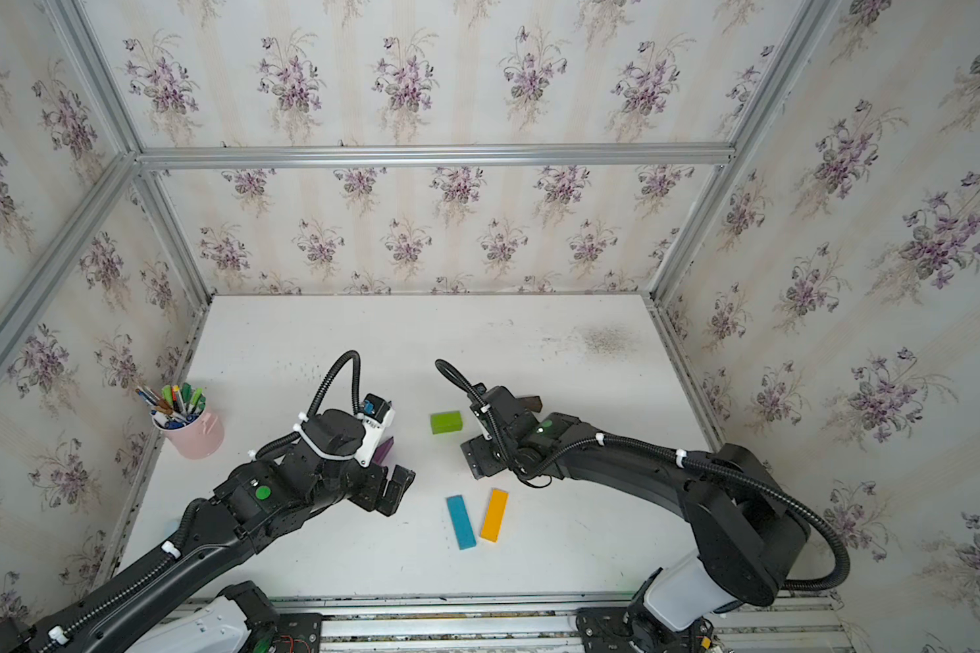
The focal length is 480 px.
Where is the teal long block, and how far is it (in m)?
(457, 507), 0.873 m
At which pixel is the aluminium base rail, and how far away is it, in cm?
(486, 652), 73.7 cm
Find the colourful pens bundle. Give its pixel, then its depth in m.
(180, 406), 0.901 m
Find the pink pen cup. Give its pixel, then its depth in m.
(201, 438), 0.881 m
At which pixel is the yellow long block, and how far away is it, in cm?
(493, 517), 87.5 cm
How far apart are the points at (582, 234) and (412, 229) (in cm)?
40.8
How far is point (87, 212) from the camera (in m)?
0.80
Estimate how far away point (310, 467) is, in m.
0.54
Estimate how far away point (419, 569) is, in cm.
81.4
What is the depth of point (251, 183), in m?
1.03
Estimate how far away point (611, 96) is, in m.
0.91
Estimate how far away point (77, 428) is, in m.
0.80
